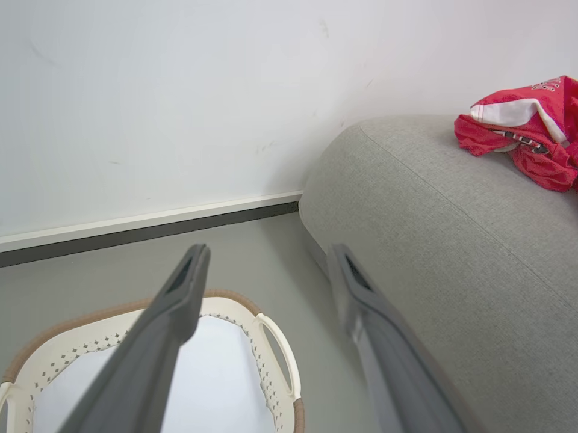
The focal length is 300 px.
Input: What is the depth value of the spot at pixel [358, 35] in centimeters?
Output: 56.5 centimetres
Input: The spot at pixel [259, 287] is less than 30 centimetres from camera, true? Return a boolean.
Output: false
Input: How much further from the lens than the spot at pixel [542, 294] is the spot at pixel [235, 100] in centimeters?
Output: 18.7 centimetres
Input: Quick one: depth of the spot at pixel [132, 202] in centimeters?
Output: 54.6 centimetres
